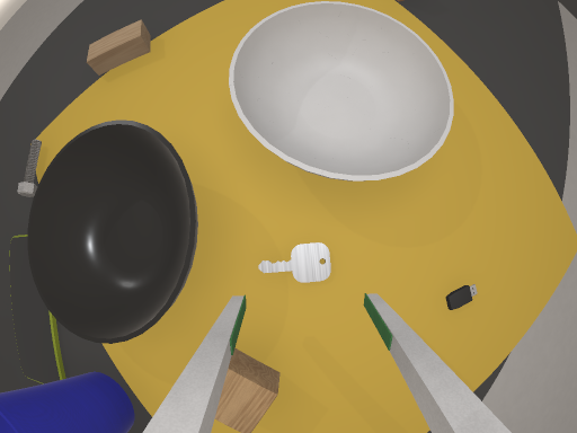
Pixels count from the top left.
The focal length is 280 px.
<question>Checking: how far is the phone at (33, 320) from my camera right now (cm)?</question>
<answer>About 16.7 cm</answer>
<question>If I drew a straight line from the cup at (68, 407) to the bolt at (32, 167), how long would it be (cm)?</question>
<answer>About 21.6 cm</answer>
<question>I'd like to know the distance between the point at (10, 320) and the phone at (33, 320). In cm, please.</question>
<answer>About 5.9 cm</answer>
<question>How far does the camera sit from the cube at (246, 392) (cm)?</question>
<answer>About 13.4 cm</answer>
